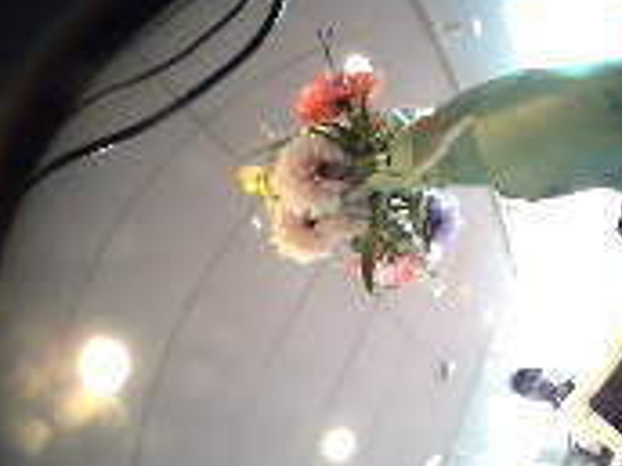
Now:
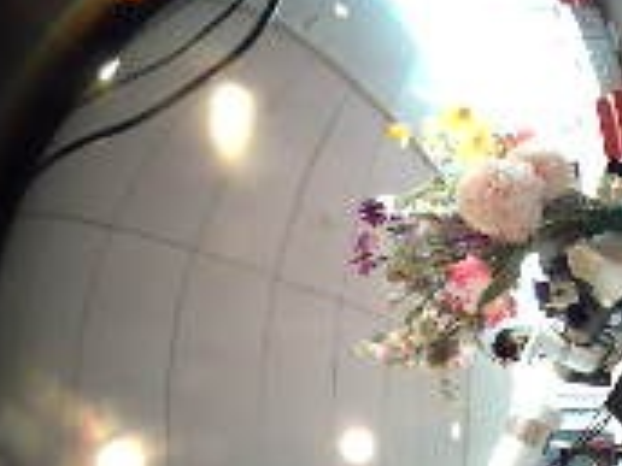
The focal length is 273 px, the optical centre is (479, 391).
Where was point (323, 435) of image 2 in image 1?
[313, 423]
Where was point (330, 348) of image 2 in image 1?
[352, 341]
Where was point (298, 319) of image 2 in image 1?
[333, 301]
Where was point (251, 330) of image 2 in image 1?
[286, 292]
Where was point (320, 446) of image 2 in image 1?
[306, 432]
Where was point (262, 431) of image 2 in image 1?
[257, 396]
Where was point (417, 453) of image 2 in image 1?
out of view
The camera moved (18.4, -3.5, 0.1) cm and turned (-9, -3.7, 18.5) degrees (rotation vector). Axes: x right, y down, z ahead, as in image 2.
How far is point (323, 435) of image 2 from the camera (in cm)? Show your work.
In image 1: (313, 423)
Lens distortion: too large to triangulate
Depth ≈ 177.0 cm
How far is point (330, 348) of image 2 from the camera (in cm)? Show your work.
In image 1: (352, 341)
Lens distortion: too large to triangulate
Depth ≈ 184.9 cm
